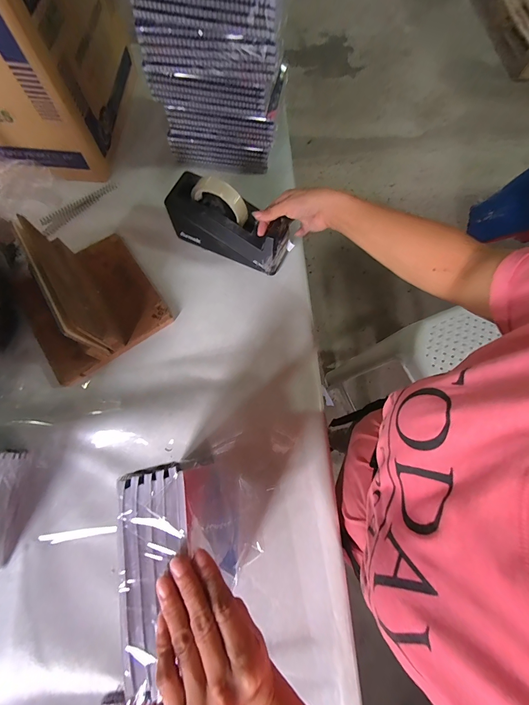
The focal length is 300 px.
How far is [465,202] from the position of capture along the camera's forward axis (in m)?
1.572

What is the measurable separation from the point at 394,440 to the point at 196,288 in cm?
40.5

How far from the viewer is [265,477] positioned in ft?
1.498

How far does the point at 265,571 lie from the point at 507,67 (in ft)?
9.447

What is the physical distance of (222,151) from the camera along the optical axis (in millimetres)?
584

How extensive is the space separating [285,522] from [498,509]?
30.3 cm

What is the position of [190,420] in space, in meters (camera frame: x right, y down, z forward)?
(-0.115, 0.105, 0.463)

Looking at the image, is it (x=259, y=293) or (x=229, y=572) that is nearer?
(x=229, y=572)

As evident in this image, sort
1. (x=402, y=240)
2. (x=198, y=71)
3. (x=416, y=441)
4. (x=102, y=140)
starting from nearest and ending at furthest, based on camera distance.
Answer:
1. (x=416, y=441)
2. (x=402, y=240)
3. (x=198, y=71)
4. (x=102, y=140)

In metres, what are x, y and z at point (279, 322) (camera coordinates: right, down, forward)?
(0.025, -0.051, 0.514)

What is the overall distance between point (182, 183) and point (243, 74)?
0.178 meters

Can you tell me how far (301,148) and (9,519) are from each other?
1979mm

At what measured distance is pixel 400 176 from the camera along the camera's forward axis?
62.58 inches

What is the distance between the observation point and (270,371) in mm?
495

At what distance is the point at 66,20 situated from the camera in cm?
44.8

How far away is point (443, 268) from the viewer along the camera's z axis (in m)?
0.349

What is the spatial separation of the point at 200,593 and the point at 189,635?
25mm

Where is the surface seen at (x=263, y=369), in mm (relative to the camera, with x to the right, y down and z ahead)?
(-2, 29, 496)

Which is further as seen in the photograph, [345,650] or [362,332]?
[362,332]

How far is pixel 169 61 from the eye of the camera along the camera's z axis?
1.464 ft

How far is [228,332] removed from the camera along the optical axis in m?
0.511

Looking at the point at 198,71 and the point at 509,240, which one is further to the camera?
the point at 509,240

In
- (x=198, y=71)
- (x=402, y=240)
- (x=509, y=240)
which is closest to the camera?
(x=402, y=240)
